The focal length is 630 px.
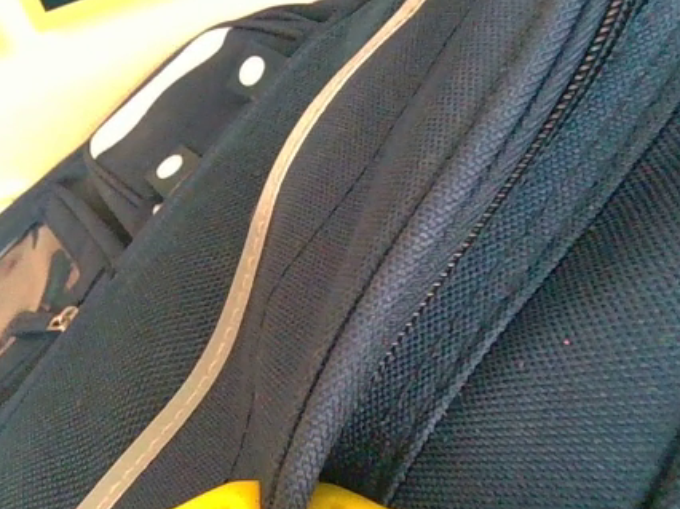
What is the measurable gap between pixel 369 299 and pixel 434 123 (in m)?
0.029

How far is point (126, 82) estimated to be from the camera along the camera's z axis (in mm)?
417

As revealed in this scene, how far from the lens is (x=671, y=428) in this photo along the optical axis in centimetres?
8.3

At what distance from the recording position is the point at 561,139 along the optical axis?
0.320 ft

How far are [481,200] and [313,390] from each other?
0.035 meters

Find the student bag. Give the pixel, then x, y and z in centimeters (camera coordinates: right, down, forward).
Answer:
[482,297], at (2.0, 0.6, 9.1)

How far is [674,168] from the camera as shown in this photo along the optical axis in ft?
0.327

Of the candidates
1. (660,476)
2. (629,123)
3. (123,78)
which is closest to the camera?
(660,476)

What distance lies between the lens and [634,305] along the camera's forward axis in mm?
91

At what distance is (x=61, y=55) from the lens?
384mm

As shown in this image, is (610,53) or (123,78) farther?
(123,78)

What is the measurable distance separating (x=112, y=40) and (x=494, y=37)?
13.87 inches

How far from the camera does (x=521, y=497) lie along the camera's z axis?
3.35 inches

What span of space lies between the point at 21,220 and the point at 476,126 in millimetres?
312

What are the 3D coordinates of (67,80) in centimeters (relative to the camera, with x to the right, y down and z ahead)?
(-17.7, -11.3, 39.8)

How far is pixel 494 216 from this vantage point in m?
0.092

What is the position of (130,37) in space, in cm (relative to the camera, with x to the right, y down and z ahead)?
(-13.4, -13.8, 39.5)
